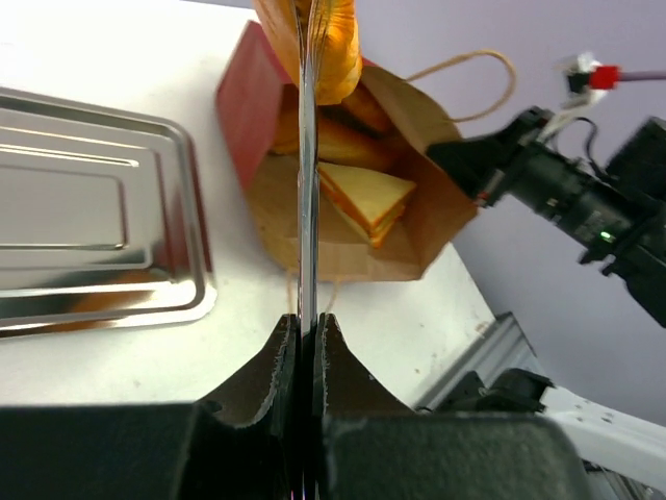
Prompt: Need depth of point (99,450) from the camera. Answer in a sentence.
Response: The z-distance from the camera to point (99,450) is 3.1 cm.

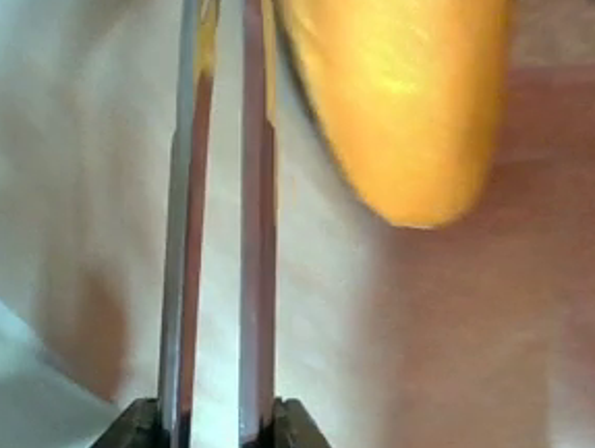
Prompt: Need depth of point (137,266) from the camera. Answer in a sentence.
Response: The z-distance from the camera to point (137,266) is 17.5 cm.

